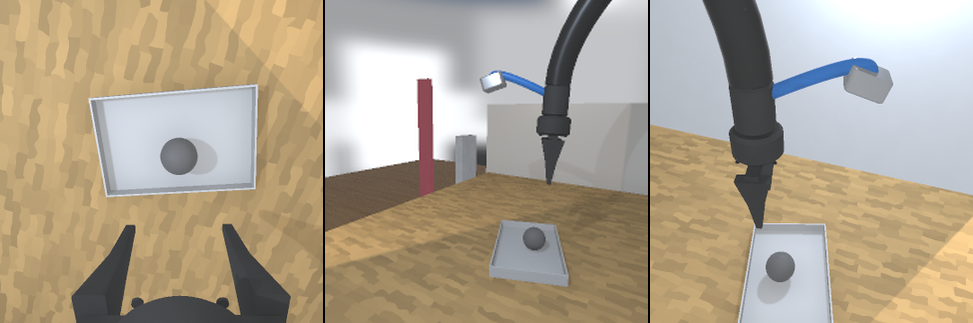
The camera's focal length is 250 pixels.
Seen from the camera, point column 168, row 166 lies at a depth of 275 millimeters.
The distance from the camera to the tray at column 166, row 118 comes out to 297 millimeters.
From where the picture was taken, the ball at column 178, row 156 is about 266 millimeters away.
